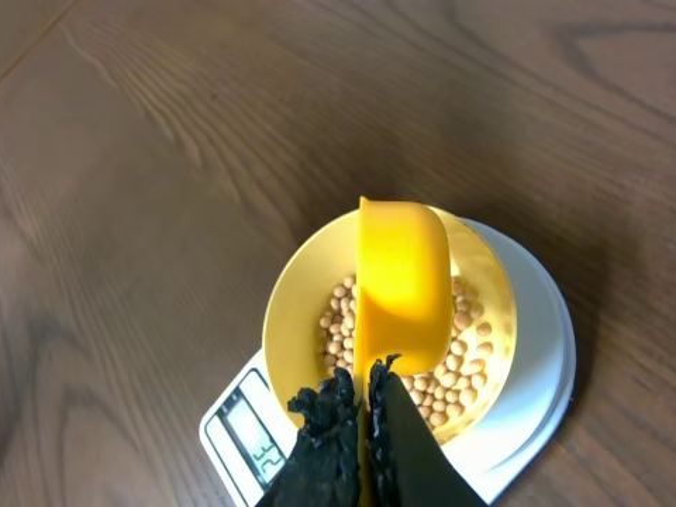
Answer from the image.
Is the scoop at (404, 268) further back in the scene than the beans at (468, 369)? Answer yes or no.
no
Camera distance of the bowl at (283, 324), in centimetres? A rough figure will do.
24 centimetres
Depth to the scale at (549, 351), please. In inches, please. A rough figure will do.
8 inches
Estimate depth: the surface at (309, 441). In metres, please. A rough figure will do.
0.07 metres
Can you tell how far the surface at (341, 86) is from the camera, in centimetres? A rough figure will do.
40 centimetres
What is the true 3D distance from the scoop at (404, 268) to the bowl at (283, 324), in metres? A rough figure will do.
0.11 metres
